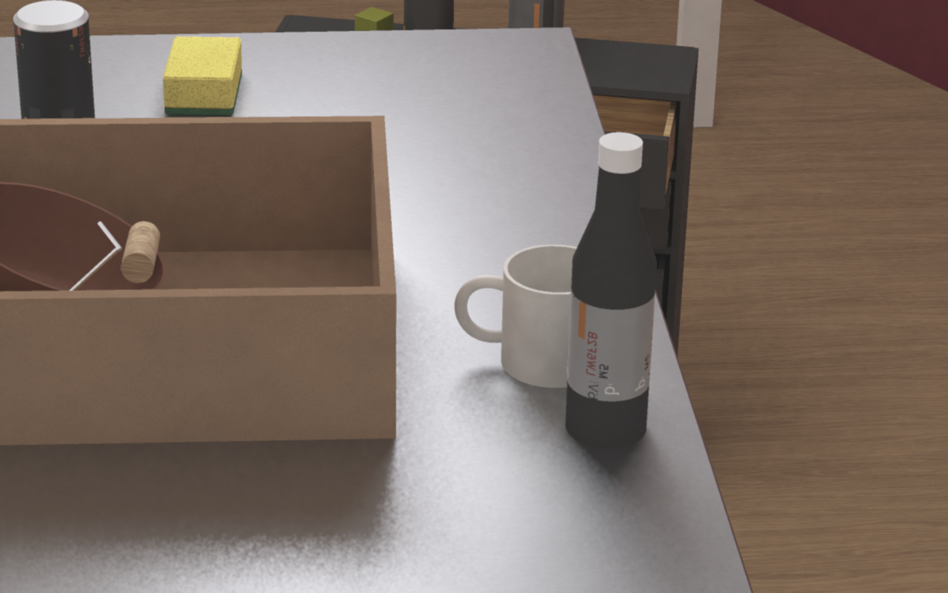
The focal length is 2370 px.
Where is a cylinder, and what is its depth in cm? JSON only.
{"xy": [140, 252], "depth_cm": 176.2}
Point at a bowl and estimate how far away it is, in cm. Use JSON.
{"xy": [61, 243], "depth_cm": 185.7}
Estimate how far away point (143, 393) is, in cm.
169.6
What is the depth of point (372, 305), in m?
1.673
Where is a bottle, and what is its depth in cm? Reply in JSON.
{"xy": [612, 307], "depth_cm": 166.4}
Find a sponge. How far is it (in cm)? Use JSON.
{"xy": [202, 75], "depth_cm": 219.8}
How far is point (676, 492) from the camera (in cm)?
167.2
